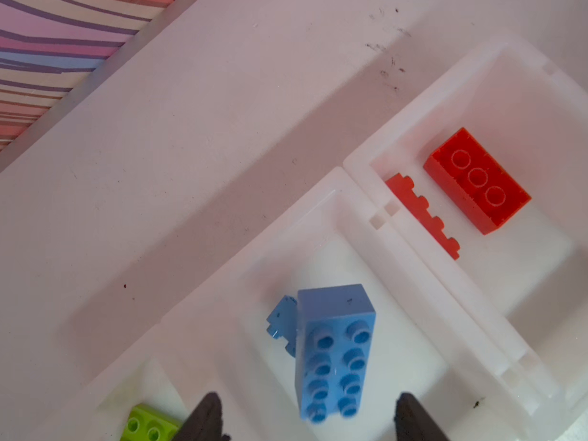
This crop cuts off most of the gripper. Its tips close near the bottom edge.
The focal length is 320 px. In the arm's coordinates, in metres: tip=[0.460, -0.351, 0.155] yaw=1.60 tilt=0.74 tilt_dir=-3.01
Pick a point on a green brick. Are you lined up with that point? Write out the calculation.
Green brick: at (151, 429)
Spot straight below the gripper: (319, 378)
Offset right in the picture ≈ -0.115 m
Offset up in the picture ≈ -0.037 m
Picture right, in the arm's axes = (cos(yaw), sin(yaw)) = (cos(1.60), sin(1.60)) = (-0.029, 1.000)
Picture up, in the arm's axes = (-sin(yaw), cos(yaw)) = (-1.000, -0.029)
Move = offset right × picture right + offset up × picture up = -0.115 × (-0.029, 1.000) + (-0.037) × (-1.000, -0.029) = (0.040, -0.114) m
Goal = tip + move = (0.460, -0.351) + (0.040, -0.114) = (0.500, -0.465) m
Distance to move = √(0.040² + (-0.114)²) = 0.121 m
Lined up (within 0.02 m)? 0.121 ≥ 0.02, so no
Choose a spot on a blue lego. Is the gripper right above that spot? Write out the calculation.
Blue lego: at (336, 313)
Spot straight below the gripper: (319, 378)
Offset right in the picture ≈ 0.010 m
Offset up in the picture ≈ 0.030 m
Picture right, in the arm's axes = (cos(yaw), sin(yaw)) = (cos(1.60), sin(1.60)) = (-0.029, 1.000)
Picture up, in the arm's axes = (-sin(yaw), cos(yaw)) = (-1.000, -0.029)
Move = offset right × picture right + offset up × picture up = 0.010 × (-0.029, 1.000) + 0.030 × (-1.000, -0.029) = (-0.030, 0.009) m
Goal = tip + move = (0.460, -0.351) + (-0.030, 0.009) = (0.430, -0.342) m
Distance to move = √((-0.030)² + 0.009²) = 0.031 m
Lined up (within 0.02 m)? 0.031 ≥ 0.02, so no
